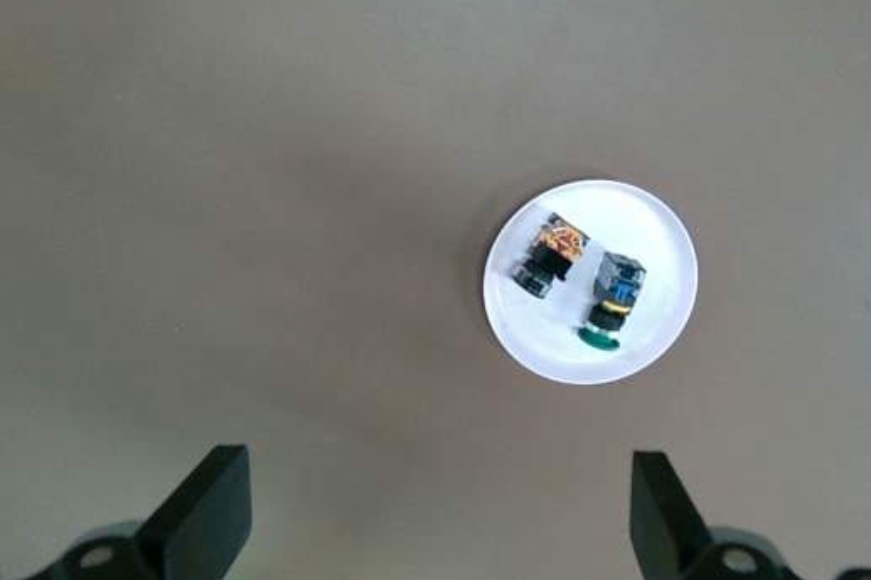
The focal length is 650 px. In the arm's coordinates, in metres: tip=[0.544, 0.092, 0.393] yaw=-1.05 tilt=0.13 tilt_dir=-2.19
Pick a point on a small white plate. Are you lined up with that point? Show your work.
Small white plate: at (622, 218)
Spot straight below the gripper: (446, 191)
Error right in the image ≈ 0.151 m
Error up in the image ≈ -0.026 m
Image right, in the arm's axes = (cos(yaw), sin(yaw)) = (cos(-1.05), sin(-1.05)) = (0.498, -0.867)
Image up, in the arm's axes = (-sin(yaw), cos(yaw)) = (0.867, 0.498)
Move = error right × image right + error up × image up = 0.151 × (0.498, -0.867) + (-0.026) × (0.867, 0.498) = (0.053, -0.144) m
Goal = tip + move = (0.544, 0.092) + (0.053, -0.144) = (0.597, -0.052) m
Distance to move = √(0.053² + (-0.144)²) = 0.153 m
Lined up (within 0.02 m)? 0.153 ≥ 0.02, so no
